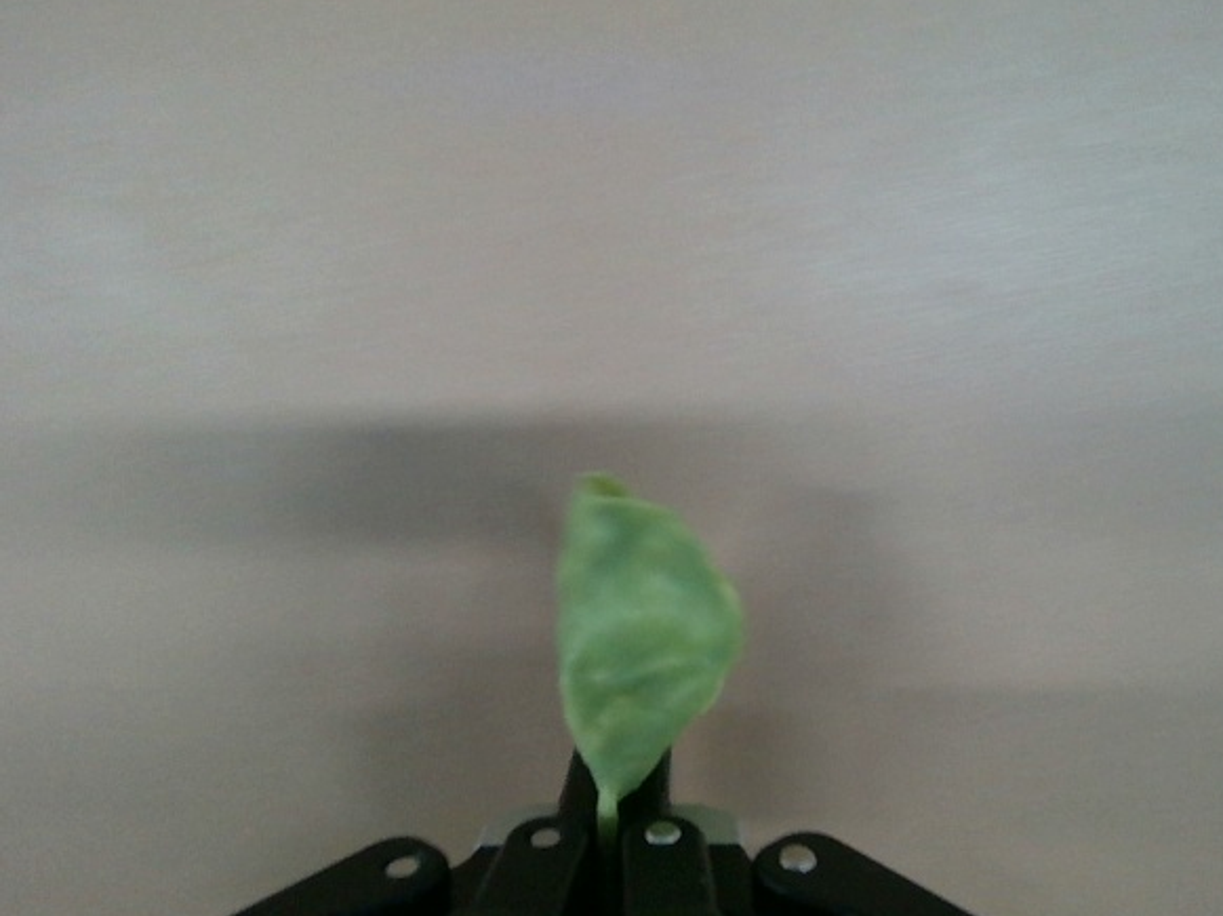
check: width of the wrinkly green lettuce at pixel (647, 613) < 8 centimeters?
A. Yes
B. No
A.
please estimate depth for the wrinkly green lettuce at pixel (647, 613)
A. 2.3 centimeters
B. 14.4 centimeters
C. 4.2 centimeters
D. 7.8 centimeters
B.
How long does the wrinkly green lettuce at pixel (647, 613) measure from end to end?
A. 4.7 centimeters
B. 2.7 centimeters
A.
